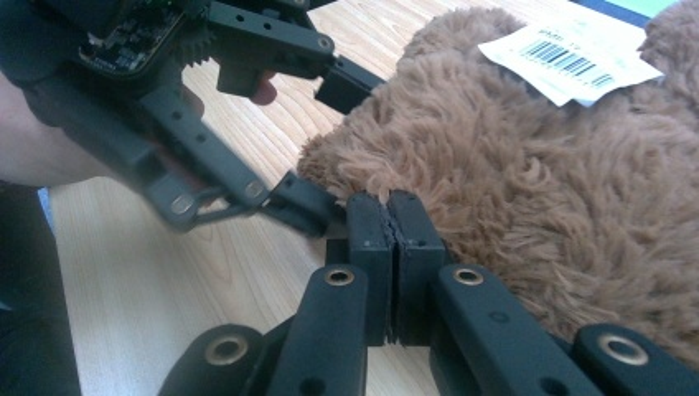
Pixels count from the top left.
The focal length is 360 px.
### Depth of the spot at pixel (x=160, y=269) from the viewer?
25.2 centimetres.

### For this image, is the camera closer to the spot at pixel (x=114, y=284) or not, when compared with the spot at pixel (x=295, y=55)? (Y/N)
N.

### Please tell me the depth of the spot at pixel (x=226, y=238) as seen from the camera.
26.4 centimetres.

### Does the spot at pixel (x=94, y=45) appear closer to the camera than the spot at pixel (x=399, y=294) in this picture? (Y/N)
N.

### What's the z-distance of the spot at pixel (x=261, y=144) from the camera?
32.3 centimetres.

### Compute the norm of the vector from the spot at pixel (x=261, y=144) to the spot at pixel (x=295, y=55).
17.2 centimetres.

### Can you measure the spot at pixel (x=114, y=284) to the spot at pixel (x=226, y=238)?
8.0 centimetres.

